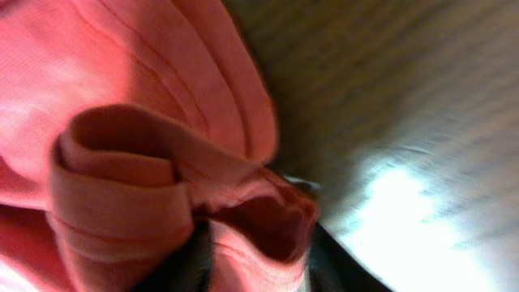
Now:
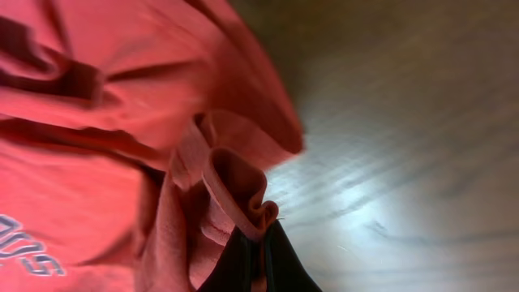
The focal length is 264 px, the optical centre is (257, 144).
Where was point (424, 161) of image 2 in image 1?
out of view
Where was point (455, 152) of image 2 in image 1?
out of view
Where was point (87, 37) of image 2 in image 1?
out of view
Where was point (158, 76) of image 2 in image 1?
out of view
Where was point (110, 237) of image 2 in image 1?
out of view
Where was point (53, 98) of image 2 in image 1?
out of view
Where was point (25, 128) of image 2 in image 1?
out of view
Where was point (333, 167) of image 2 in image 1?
[354, 204]
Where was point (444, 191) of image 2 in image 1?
out of view
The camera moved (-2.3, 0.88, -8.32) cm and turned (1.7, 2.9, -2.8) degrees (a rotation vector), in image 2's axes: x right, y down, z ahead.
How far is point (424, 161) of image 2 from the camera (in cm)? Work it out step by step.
Match in image 1: out of view, so can't triangulate
Depth by eye: about 15.7 cm
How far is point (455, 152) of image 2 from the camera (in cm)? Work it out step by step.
Match in image 1: out of view, so can't triangulate
Depth by eye: about 15.2 cm
